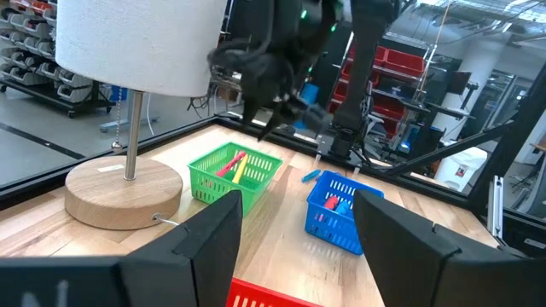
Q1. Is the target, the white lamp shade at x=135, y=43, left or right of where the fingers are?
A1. left

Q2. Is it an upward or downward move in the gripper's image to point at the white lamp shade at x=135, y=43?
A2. up

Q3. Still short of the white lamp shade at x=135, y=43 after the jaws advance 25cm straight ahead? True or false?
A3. false

